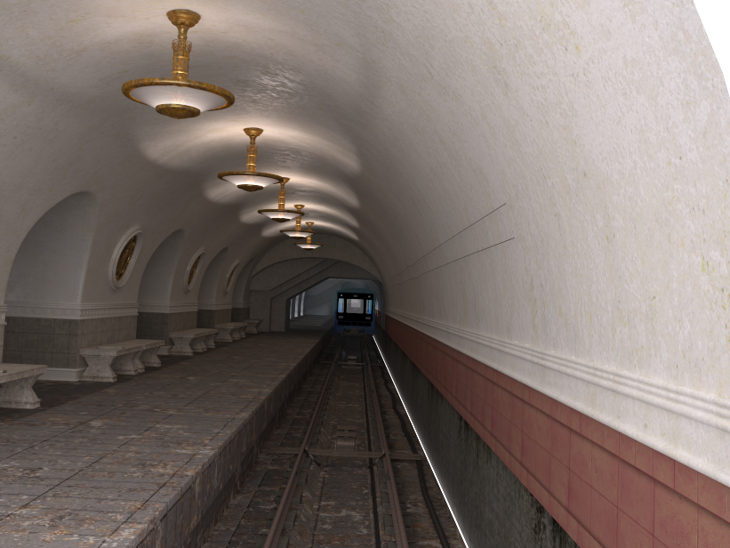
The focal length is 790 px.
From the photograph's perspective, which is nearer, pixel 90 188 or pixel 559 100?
pixel 559 100

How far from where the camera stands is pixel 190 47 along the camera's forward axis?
709 centimetres

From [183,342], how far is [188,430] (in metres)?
10.4

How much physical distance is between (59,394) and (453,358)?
5.47 metres

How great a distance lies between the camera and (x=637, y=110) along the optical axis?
2.86m

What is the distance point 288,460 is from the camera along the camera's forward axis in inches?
480

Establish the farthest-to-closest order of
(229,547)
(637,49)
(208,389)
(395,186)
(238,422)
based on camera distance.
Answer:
(208,389) > (395,186) > (238,422) > (229,547) > (637,49)

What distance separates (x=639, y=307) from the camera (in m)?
3.23

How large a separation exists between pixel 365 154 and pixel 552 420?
21.5 feet

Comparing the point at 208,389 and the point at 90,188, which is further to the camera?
the point at 208,389

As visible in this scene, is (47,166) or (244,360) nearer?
(47,166)

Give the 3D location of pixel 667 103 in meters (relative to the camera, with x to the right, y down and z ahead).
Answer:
(1.00, -0.56, 2.61)

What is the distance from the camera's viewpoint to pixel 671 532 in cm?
292

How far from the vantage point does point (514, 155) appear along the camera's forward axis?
473 centimetres

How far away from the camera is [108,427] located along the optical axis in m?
8.45

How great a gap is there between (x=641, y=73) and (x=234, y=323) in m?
24.6

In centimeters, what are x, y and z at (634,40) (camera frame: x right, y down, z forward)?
(91, -79, 267)

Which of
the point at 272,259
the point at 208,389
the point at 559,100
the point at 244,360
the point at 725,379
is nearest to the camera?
the point at 725,379

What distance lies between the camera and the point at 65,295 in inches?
492

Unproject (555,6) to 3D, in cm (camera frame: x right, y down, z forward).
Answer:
(76, -107, 315)

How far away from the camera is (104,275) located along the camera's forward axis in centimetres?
1346

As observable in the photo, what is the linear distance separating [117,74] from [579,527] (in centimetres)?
668

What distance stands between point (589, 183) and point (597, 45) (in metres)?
0.78
